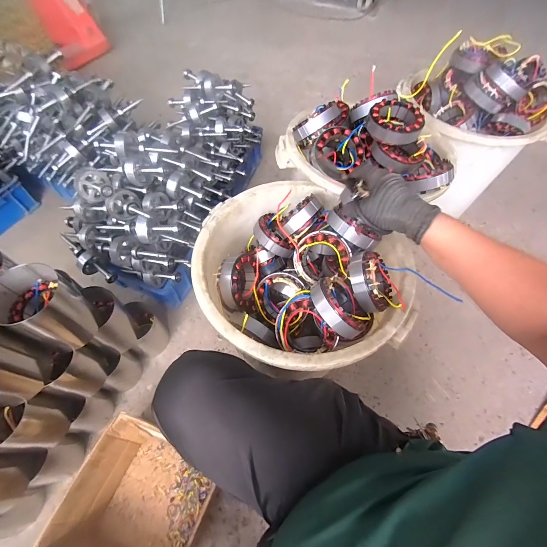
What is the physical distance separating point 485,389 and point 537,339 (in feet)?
2.168

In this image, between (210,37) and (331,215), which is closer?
(331,215)

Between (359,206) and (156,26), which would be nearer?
(359,206)

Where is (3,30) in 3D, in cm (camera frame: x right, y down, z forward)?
(-133.1, -119.9, 144.9)

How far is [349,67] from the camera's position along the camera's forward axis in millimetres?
1925

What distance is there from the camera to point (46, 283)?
0.586 metres

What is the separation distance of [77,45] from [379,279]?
2.256 metres

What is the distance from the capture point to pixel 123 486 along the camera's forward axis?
0.733m

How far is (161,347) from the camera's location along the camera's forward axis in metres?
0.920

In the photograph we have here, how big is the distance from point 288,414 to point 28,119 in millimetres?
1241

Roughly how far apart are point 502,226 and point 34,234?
6.473 ft

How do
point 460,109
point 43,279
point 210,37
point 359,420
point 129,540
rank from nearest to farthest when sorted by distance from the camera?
1. point 359,420
2. point 43,279
3. point 129,540
4. point 460,109
5. point 210,37

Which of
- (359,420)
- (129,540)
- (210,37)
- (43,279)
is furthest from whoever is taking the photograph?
(210,37)

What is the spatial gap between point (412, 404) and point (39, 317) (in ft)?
3.115

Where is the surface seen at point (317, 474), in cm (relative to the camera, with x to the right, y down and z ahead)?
(6.2, 28.0, 40.9)

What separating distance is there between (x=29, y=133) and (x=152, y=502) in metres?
1.189

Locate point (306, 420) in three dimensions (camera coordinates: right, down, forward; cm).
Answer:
(5.0, 22.3, 44.6)

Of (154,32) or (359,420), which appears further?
(154,32)

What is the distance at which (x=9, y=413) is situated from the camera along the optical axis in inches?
24.92

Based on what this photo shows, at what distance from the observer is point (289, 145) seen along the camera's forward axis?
0.725 m

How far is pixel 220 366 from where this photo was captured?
438 millimetres

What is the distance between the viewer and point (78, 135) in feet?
3.104

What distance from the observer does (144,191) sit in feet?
2.601
